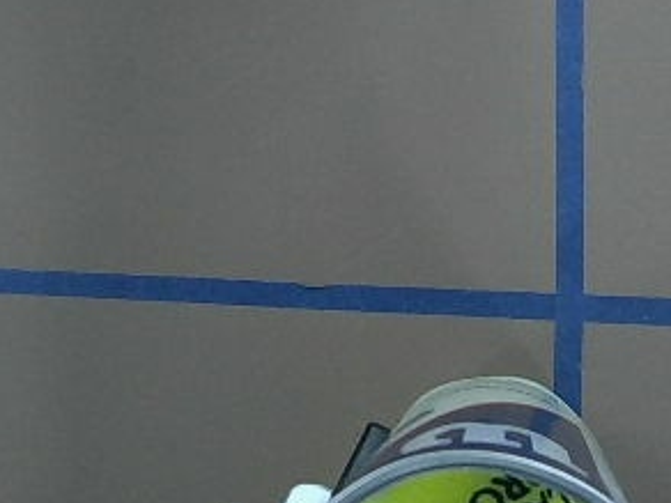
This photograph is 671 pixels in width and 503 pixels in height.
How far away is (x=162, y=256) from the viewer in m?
0.424

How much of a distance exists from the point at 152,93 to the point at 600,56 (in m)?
0.177

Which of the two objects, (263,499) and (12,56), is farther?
(12,56)

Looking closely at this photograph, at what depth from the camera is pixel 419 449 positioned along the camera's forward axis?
0.739 feet

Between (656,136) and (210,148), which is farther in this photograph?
(210,148)

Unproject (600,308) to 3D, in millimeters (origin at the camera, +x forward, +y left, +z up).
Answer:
(392, -97, -21)

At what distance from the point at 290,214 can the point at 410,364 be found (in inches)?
2.91

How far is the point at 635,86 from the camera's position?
1.290 ft

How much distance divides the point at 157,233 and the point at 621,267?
0.590 ft

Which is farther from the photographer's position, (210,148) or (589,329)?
(210,148)

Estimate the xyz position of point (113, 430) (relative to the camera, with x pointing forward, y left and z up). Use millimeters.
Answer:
(424, 89, -71)

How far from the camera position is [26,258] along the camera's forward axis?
435 millimetres

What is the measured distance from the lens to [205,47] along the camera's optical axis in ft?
1.394

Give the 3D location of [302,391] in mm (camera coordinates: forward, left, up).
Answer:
(411, 13, -54)

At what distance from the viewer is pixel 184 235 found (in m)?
0.423

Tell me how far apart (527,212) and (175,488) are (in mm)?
173

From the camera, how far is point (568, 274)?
1.296ft

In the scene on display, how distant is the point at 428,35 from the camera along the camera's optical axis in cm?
40.8

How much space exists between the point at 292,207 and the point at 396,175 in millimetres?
42

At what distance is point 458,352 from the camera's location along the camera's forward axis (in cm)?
40.1

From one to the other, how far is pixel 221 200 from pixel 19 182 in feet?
0.289
